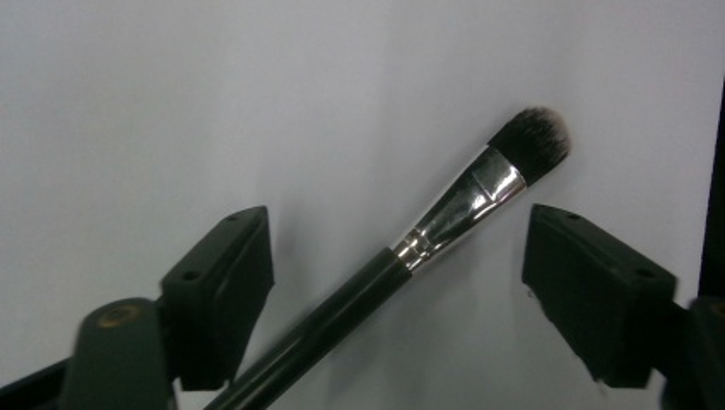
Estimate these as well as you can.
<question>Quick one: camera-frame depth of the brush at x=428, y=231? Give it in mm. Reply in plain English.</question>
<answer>I'd estimate 115mm.</answer>
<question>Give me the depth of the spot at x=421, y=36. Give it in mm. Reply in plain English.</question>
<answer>128mm or so.</answer>
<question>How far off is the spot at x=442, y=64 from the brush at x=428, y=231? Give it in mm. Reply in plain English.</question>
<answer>approx 59mm</answer>
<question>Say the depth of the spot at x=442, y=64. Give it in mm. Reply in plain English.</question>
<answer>Roughly 128mm.</answer>
